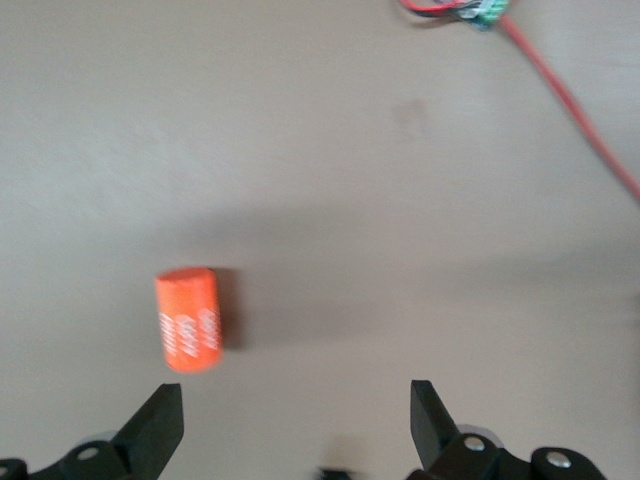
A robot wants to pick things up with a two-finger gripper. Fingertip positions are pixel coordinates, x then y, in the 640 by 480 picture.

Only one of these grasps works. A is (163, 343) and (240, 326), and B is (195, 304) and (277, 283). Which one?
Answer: A

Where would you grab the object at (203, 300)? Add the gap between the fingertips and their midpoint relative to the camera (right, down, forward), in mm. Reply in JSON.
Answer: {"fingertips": [[154, 318], [242, 308]], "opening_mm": 87, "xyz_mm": [-113, 62, 347]}

